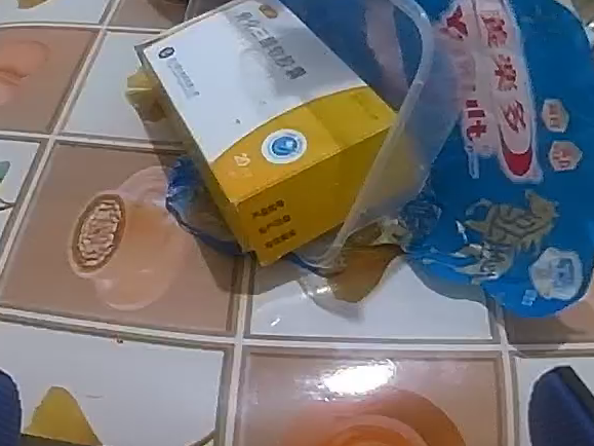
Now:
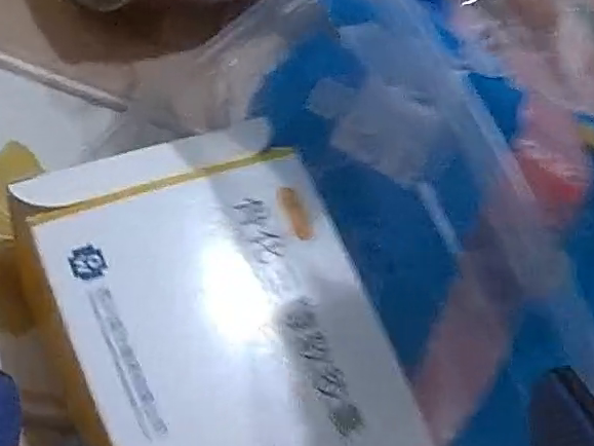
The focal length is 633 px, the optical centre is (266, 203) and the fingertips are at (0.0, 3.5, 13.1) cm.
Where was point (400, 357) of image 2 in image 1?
[338, 54]
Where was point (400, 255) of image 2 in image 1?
[337, 19]
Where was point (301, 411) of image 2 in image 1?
[268, 74]
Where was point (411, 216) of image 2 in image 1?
[344, 2]
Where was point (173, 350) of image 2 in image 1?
[204, 68]
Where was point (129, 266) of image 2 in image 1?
[185, 49]
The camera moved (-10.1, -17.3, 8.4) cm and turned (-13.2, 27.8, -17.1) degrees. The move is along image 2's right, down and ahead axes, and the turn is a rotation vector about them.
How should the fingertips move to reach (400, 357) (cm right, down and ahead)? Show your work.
Match in image 1: (338, 54)
Lens distortion: small
With the camera's turn undone = (338, 54) rotated by (13.2, -27.8, 17.1) degrees = (88, -142)
Shift in y = -142 - 357 = -499 px
Pixels from centre = -142 - 203 = -345 px
Depth = (focal length × move down - pixels from centre × move ahead) / shift = (633 × (-17.3) - (-345) × 8.4) / (-499) = (-10950.9 - (-2898)) / (-499) = -8052.9 / (-499) = 16.1 cm
Right of the camera ≈ 3.6 cm
Down from the camera ≈ 4.1 cm
Offset = (right, down, depth) - fingertips = (3.6, 4.1, 16.1) - (0.0, 3.5, 13.1) = (3.6, 0.6, 3.0) cm
Between the fingers? no
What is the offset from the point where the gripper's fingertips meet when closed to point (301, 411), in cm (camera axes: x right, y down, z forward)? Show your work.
Match in image 1: (268, 74)
Lens distortion: small
With the camera's turn undone = (268, 74) rotated by (13.2, -27.8, 17.1) degrees = (-1, -159)
Shift in y = -159 - 411 = -570 px
Pixels from centre = -159 - 203 = -362 px
Depth = (focal length × move down - pixels from centre × move ahead) / shift = (633 × (-17.3) - (-362) × 8.4) / (-570) = (-10950.9 - (-3040.8)) / (-570) = -7910.1 / (-570) = 13.9 cm
Right of the camera ≈ 0.8 cm
Down from the camera ≈ 4.8 cm
Offset = (right, down, depth) - fingertips = (0.8, 4.8, 13.9) - (0.0, 3.5, 13.1) = (0.8, 1.3, 0.8) cm
Between the fingers? maybe
